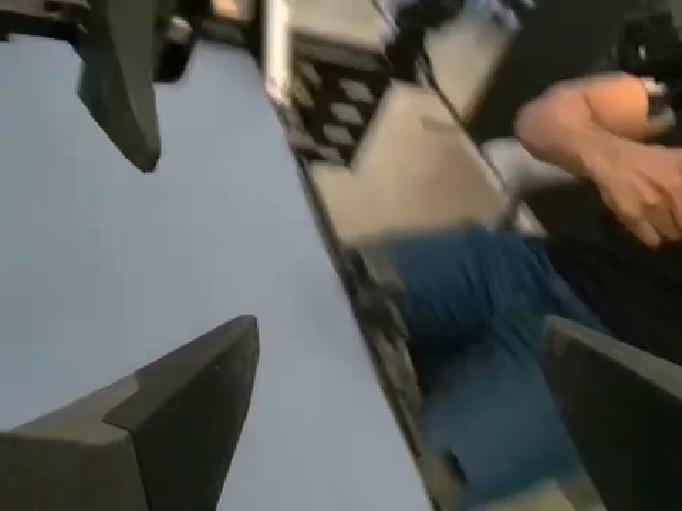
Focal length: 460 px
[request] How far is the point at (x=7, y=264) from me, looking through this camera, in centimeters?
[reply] 31.6 cm.
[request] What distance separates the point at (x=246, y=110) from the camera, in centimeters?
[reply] 54.6 cm.
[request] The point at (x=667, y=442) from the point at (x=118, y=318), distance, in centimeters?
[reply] 32.2 cm.
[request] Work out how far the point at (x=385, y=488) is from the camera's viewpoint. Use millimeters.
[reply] 299 mm.
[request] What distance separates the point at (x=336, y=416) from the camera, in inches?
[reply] 12.7 in.
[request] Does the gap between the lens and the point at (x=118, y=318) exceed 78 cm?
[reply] No.
